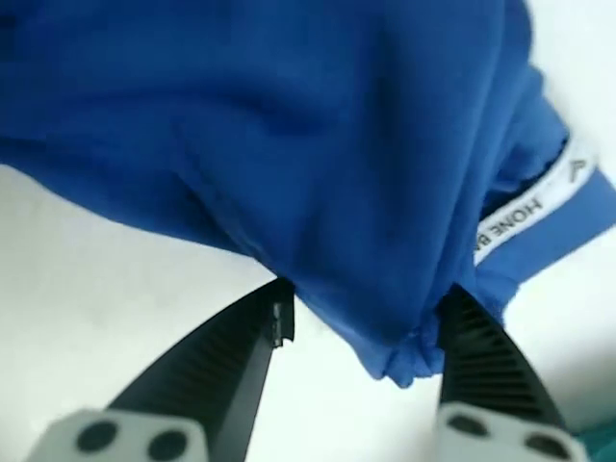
The direct distance between pixel (362, 322) and the blue shirt at pixel (289, 125) works out to 57 mm.
The distance between the lens and pixel (523, 164) is 112 mm.
Between pixel (556, 428) and pixel (585, 160), the distance is 69 mm.
The blue shirt at pixel (289, 125) sits 113 mm from the camera.
